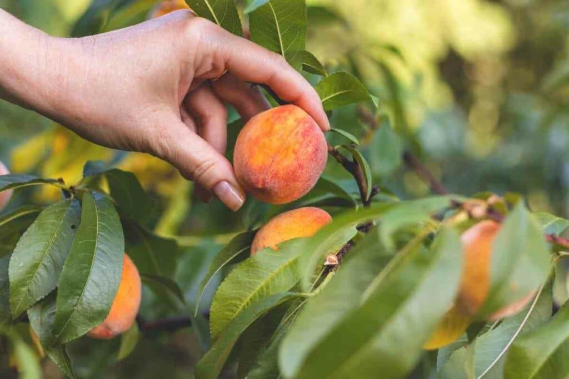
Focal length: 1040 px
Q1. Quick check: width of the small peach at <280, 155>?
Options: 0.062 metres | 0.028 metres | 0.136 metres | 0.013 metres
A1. 0.062 metres

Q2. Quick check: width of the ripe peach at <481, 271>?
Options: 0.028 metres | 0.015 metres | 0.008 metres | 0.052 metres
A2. 0.052 metres

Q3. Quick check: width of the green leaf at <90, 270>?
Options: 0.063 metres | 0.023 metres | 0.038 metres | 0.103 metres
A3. 0.038 metres

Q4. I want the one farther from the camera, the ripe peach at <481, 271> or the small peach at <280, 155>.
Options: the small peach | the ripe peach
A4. the small peach

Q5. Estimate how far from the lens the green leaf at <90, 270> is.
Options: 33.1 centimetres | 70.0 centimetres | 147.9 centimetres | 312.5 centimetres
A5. 70.0 centimetres

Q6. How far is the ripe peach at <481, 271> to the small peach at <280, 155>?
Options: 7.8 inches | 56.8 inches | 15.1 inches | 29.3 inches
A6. 7.8 inches

